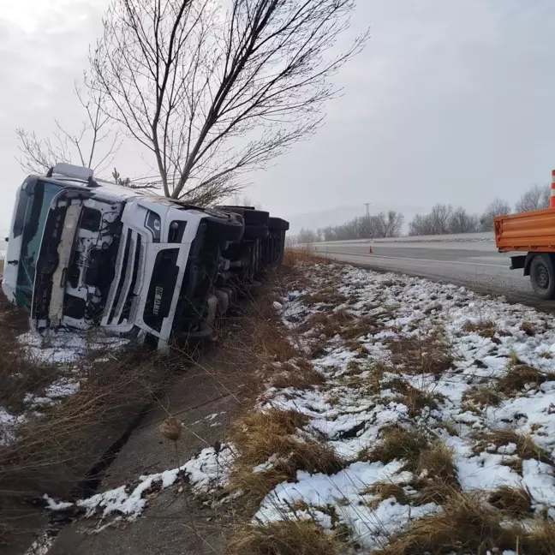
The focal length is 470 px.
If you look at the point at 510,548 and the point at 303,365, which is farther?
the point at 303,365

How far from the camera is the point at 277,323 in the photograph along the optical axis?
272 inches

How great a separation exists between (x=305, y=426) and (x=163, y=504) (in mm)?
1116

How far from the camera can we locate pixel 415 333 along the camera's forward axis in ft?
17.6

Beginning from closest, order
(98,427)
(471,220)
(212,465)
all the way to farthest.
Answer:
(212,465) < (98,427) < (471,220)

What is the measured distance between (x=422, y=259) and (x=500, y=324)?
33.1 ft

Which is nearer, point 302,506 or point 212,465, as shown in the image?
point 302,506

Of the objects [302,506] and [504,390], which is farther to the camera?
[504,390]

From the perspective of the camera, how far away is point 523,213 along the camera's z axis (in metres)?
7.06

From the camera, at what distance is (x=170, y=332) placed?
548 cm

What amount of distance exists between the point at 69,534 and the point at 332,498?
1.58m

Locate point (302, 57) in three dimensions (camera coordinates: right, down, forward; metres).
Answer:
(0.58, -5.05, 10.73)

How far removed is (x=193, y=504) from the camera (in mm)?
2869

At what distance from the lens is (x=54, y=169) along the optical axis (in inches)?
240

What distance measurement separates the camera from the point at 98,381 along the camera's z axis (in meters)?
4.58

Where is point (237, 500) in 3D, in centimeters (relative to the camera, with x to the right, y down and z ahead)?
(-24, 134, 279)

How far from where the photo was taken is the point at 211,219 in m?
5.66

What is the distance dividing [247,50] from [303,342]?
24.9 ft

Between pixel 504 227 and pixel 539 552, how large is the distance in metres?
6.83

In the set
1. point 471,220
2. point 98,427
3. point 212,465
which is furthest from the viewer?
point 471,220

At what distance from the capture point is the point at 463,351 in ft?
14.7

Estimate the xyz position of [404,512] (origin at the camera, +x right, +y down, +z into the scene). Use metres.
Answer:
(0.65, 1.20, 2.38)

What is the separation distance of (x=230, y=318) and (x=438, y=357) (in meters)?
3.02
